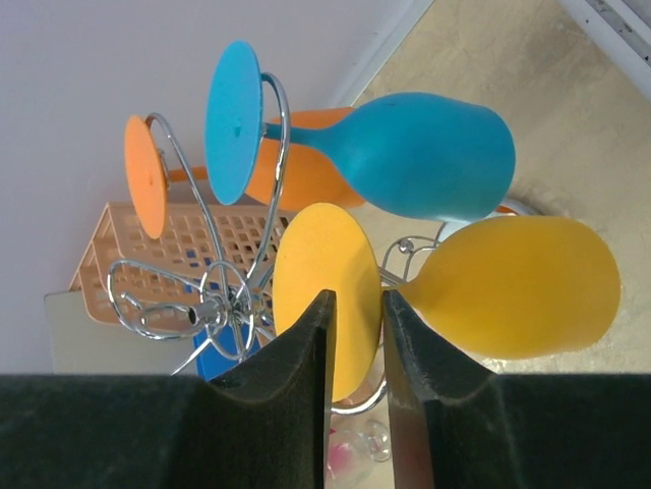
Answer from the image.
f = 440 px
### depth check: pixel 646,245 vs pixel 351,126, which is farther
Pixel 646,245.

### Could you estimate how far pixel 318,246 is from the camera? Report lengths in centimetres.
17 centimeters.

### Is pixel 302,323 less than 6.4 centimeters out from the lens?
No.

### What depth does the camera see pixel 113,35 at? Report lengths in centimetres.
42 centimeters.

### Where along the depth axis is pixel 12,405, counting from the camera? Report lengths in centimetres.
3 centimeters.

